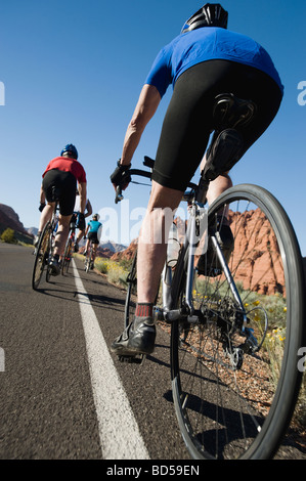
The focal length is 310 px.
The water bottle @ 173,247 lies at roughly 1310 millimeters from the camera.
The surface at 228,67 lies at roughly 905 millimeters from the camera.
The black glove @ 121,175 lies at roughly 1332 millimeters from the camera.
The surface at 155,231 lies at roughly 1053 millimeters from the camera.
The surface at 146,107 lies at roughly 1103 millimeters from the camera.
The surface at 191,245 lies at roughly 1088 millimeters from the camera.
